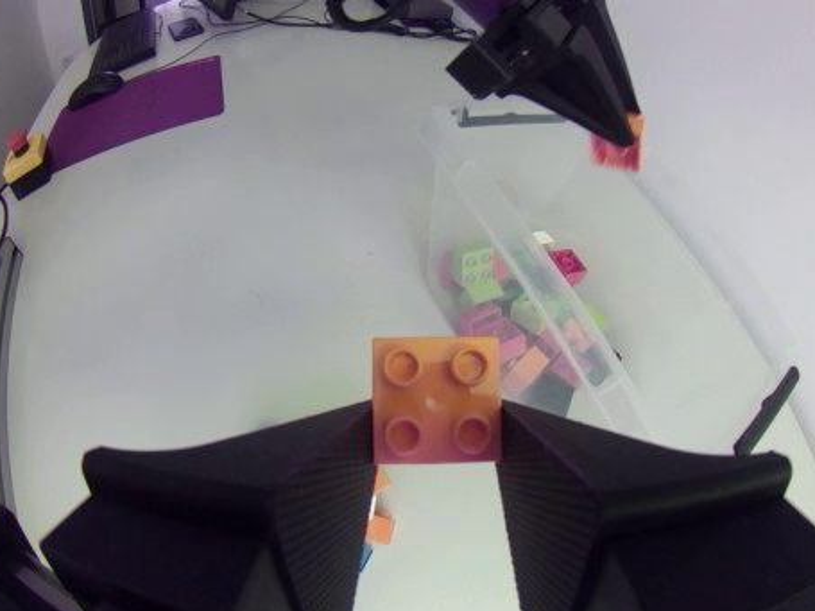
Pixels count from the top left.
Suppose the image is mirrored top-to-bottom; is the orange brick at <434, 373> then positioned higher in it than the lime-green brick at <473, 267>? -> Yes
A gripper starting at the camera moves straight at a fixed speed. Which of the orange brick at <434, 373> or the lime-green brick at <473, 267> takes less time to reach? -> The orange brick
